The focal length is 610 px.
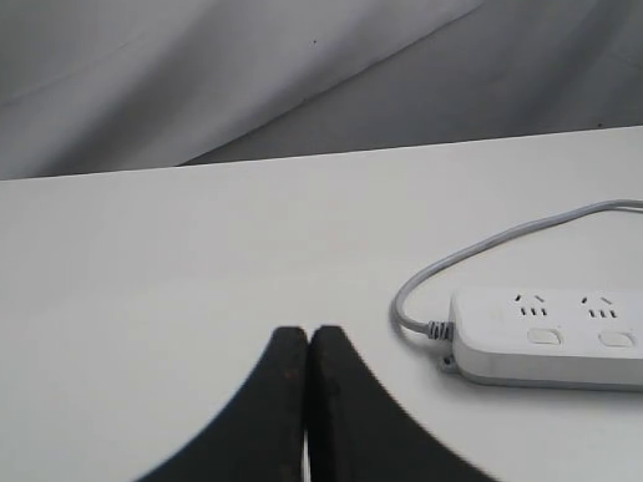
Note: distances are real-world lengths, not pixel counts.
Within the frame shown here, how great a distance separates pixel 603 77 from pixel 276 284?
0.830m

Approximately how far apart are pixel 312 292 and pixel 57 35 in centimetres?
56.9

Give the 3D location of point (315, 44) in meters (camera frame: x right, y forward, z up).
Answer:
(-0.009, 0.918, 0.295)

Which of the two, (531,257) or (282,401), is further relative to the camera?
(531,257)

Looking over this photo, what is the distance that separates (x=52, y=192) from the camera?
66.3 cm

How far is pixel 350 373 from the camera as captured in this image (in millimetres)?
96

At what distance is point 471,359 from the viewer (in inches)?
15.36

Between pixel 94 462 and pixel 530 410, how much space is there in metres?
0.261

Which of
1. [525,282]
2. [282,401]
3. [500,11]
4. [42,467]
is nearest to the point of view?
[282,401]

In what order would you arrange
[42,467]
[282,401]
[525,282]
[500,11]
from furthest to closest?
[500,11], [525,282], [42,467], [282,401]

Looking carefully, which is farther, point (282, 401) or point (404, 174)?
point (404, 174)

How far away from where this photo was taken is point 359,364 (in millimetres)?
100

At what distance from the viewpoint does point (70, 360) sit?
1.420ft

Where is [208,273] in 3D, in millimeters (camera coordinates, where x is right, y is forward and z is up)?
(-96, 521, -28)

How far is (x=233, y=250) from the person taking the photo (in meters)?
0.551

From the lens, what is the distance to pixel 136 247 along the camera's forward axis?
0.561m

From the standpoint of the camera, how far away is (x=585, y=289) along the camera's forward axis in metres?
0.484

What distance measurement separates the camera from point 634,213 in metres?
0.581

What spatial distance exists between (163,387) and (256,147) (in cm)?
64.0

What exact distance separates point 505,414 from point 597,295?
4.05 inches

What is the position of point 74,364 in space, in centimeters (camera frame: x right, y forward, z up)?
(-17.3, 42.9, -8.6)

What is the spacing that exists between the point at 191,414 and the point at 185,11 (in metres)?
0.633
